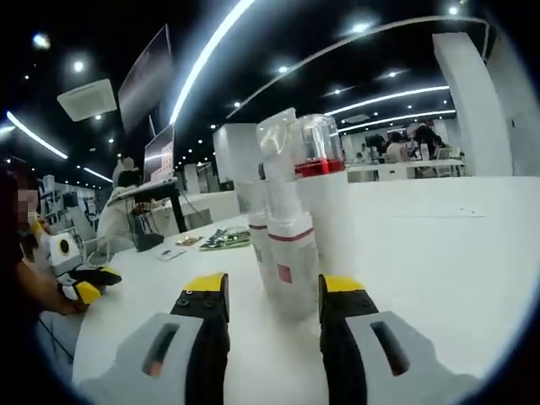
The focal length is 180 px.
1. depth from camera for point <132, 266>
Somewhere near 0.284 metres.
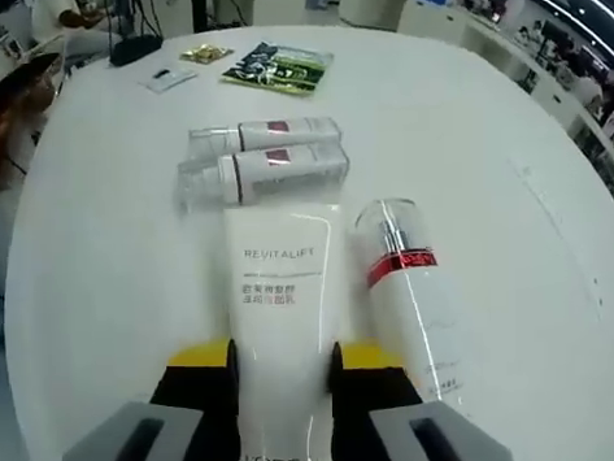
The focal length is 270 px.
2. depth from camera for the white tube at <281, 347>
Somewhere near 0.105 metres.
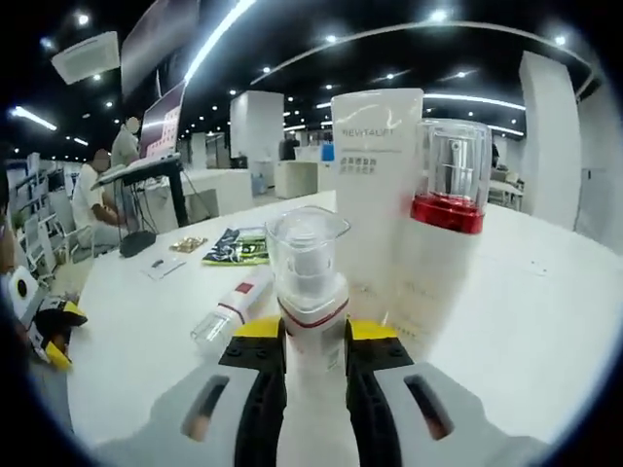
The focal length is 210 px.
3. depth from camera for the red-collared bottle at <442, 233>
Somewhere near 0.078 metres.
